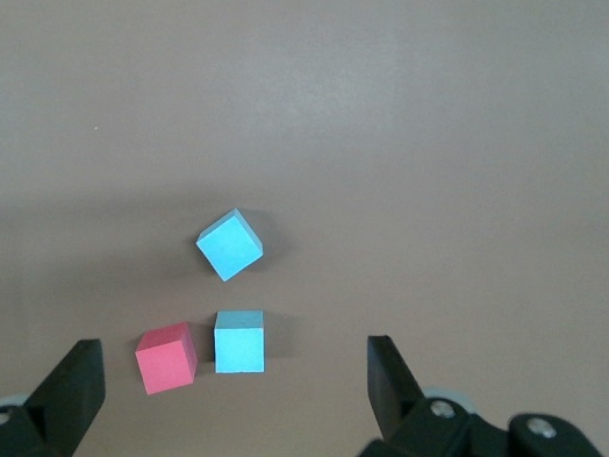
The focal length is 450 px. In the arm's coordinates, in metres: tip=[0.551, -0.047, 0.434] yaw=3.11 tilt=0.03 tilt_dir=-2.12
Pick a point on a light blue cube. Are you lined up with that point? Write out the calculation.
Light blue cube: pixel (231, 247)
Going straight down, the gripper lands at: (250, 194)
Offset right in the image ≈ -0.023 m
Offset up in the image ≈ -0.058 m
Image right, in the arm's axes = (cos(yaw), sin(yaw)) = (cos(3.11), sin(3.11)) = (-1.000, 0.032)
Image up, in the arm's axes = (-sin(yaw), cos(yaw)) = (-0.032, -1.000)
Move = offset right × image right + offset up × image up = -0.023 × (-1.000, 0.032) + (-0.058) × (-0.032, -1.000) = (0.025, 0.057) m
New position = tip + move = (0.551, -0.047) + (0.025, 0.057) = (0.576, 0.010) m
Distance to move = √(0.025² + 0.057²) = 0.062 m
Lined up (within 0.02 m)? 0.062 ≥ 0.02, so no
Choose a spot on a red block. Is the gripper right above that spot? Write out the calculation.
Red block: pixel (166, 357)
Going straight down, the gripper lands at: (250, 194)
Offset right in the image ≈ -0.107 m
Offset up in the image ≈ -0.197 m
Image right, in the arm's axes = (cos(yaw), sin(yaw)) = (cos(3.11), sin(3.11)) = (-1.000, 0.032)
Image up, in the arm's axes = (-sin(yaw), cos(yaw)) = (-0.032, -1.000)
Move = offset right × image right + offset up × image up = -0.107 × (-1.000, 0.032) + (-0.197) × (-0.032, -1.000) = (0.113, 0.194) m
New position = tip + move = (0.551, -0.047) + (0.113, 0.194) = (0.664, 0.147) m
Distance to move = √(0.113² + 0.194²) = 0.225 m
Lined up (within 0.02 m)? 0.225 ≥ 0.02, so no
